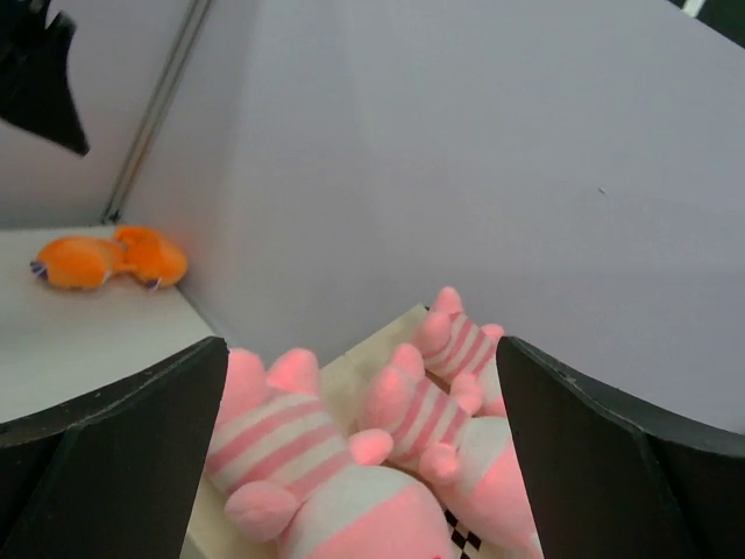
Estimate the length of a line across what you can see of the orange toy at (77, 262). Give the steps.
Physical size ≈ 9.4 cm
Opposite edges: (77, 236), (77, 288)
Apparent size = 288 − 236 = 52 px
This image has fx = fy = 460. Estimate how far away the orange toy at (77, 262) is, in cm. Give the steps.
Distance from the camera = focal length × physical size ÷ apparent size = 460 × 9.4 ÷ 52 = 83.2 cm
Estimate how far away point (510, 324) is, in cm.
74.9
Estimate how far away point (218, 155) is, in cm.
95.9
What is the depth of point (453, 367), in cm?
48.3
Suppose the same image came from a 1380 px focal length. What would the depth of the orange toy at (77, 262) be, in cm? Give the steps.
Distance from the camera = focal length × physical size ÷ apparent size = 1380 × 9.4 ÷ 52 = 249.5 cm
